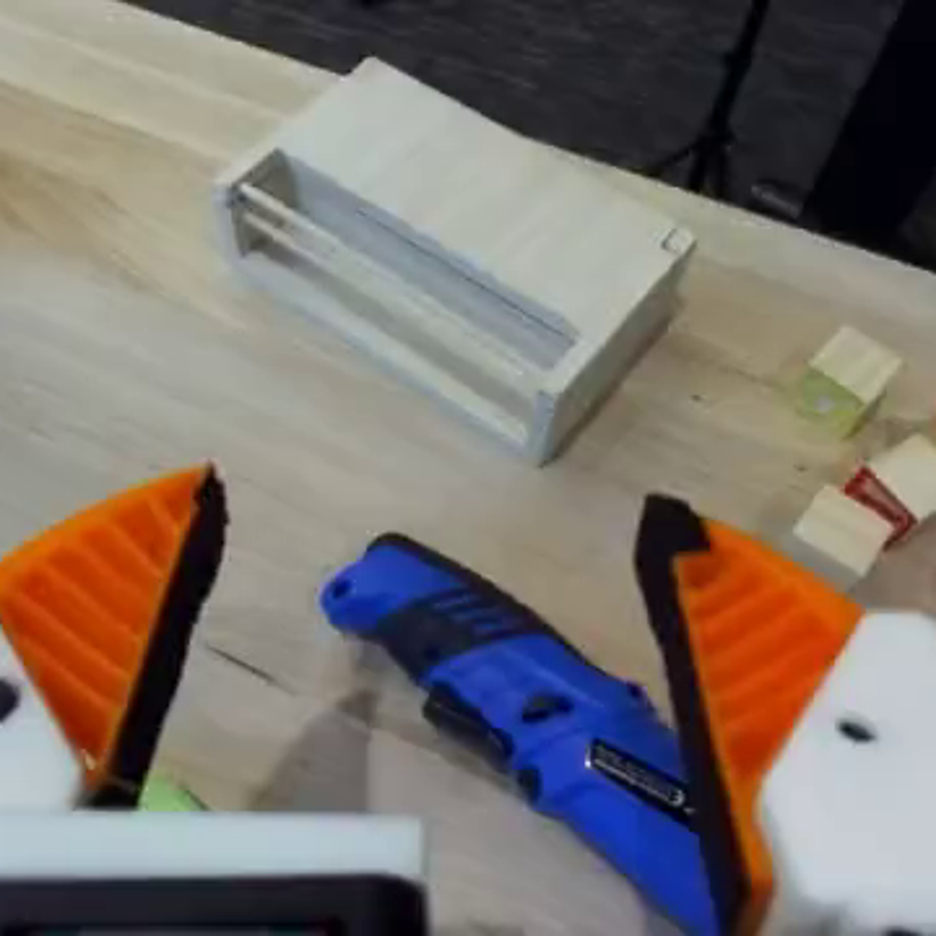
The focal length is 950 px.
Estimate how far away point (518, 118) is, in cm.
179.5
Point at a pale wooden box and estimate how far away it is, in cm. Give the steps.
Position in the image: (412, 222)
Opposite edges: (375, 357), (516, 136)
Size in pixels = sqrt((516 - 375)**2 + (357 - 136)**2) = 262 px
True size ~ 12.0 cm
Distance from the camera = focal length * true size / size in pixels = 950 * 12.0 / 262 = 43.5 cm
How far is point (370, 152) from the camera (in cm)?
42.9
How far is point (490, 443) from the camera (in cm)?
41.6
